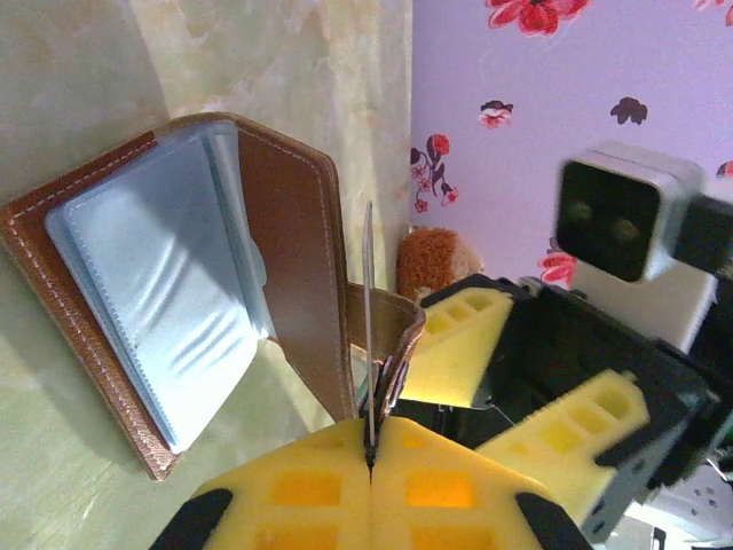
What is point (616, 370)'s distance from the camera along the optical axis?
152 millimetres

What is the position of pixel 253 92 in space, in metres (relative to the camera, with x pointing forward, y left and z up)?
(0.201, 0.051, 0.082)

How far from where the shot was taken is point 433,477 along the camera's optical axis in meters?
0.07

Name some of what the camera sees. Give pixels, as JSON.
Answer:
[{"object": "brown card holder", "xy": [292, 229]}]

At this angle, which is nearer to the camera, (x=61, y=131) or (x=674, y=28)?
(x=61, y=131)

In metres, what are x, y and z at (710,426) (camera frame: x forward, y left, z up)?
(0.153, -0.119, -0.052)

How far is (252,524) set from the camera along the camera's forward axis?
0.06 meters

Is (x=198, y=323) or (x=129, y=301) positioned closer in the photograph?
(x=129, y=301)

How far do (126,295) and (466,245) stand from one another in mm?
438

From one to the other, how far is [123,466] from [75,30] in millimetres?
129

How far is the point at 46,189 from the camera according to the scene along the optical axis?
10.6 cm

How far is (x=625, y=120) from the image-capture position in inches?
22.27

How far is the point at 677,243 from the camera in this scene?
150mm

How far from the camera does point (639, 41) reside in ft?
1.75

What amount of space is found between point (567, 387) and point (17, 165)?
0.20 m

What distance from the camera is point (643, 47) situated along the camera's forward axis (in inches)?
21.03

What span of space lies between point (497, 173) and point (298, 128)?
1.473 feet

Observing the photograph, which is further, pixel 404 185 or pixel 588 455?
pixel 404 185
